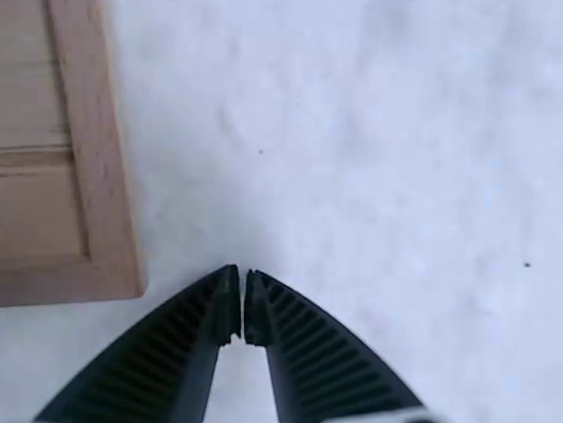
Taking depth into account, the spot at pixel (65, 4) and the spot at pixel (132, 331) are 7 cm apart.
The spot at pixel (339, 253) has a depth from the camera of 12 cm.
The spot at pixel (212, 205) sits 12 cm from the camera.
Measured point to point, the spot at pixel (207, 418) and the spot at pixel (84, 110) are 9 cm apart.
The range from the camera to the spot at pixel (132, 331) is 10 cm.
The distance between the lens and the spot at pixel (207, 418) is 13 cm.
